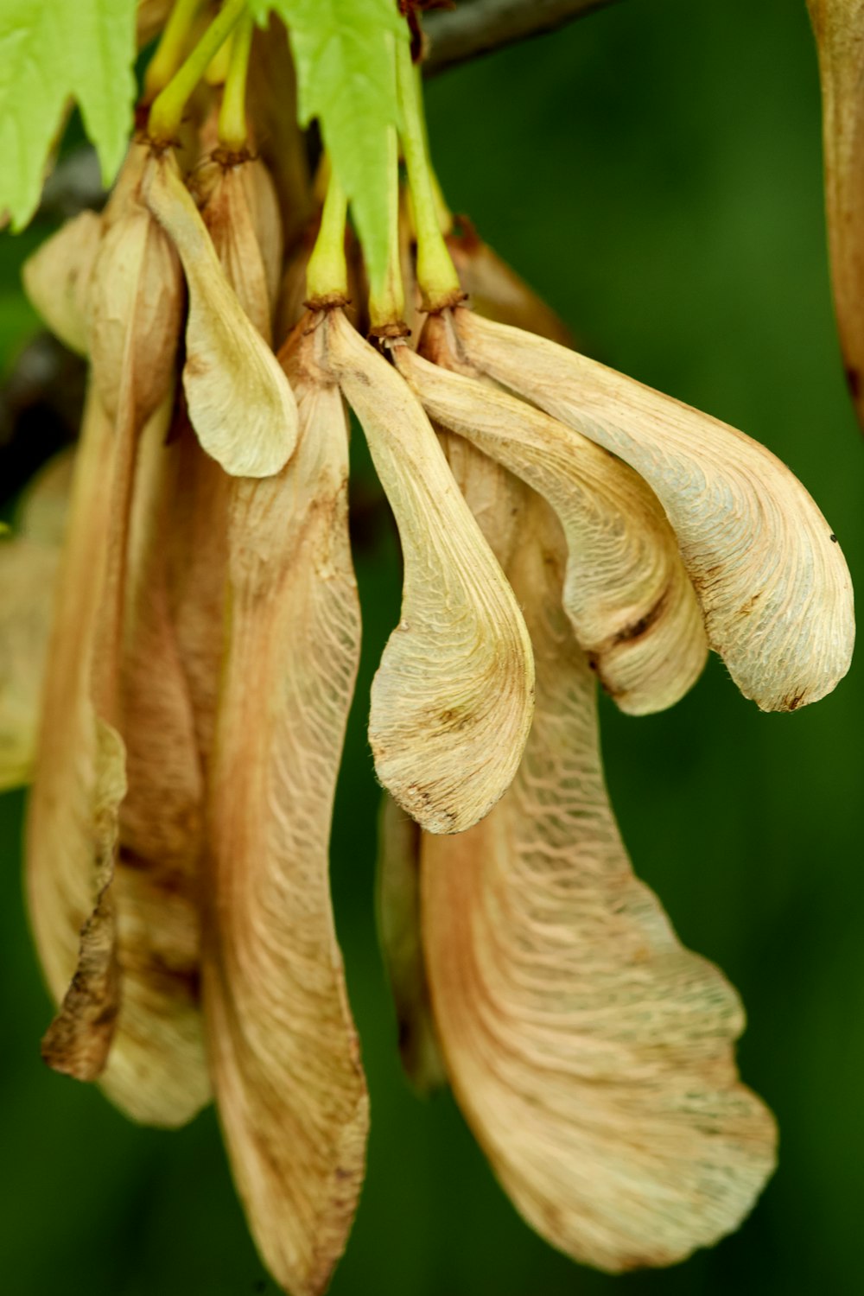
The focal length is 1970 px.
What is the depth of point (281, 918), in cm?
9.9
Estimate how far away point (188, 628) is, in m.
0.105
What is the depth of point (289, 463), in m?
0.094
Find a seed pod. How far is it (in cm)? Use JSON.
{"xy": [581, 994], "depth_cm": 10.6}
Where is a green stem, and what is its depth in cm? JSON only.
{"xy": [422, 192], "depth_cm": 9.5}
